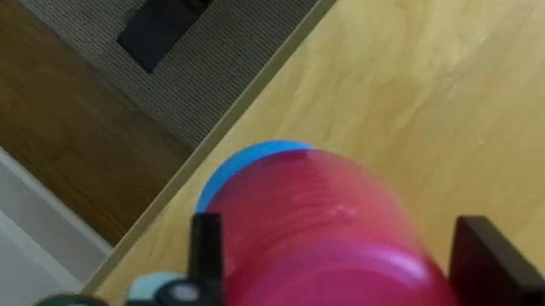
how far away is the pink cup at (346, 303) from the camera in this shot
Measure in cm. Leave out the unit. 15.2
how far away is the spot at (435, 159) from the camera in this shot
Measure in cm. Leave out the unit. 35.4
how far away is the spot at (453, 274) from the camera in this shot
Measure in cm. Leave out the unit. 16.7
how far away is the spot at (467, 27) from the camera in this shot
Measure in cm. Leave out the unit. 34.8
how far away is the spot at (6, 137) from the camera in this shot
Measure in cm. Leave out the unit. 119.4
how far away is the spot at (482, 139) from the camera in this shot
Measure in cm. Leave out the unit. 35.2
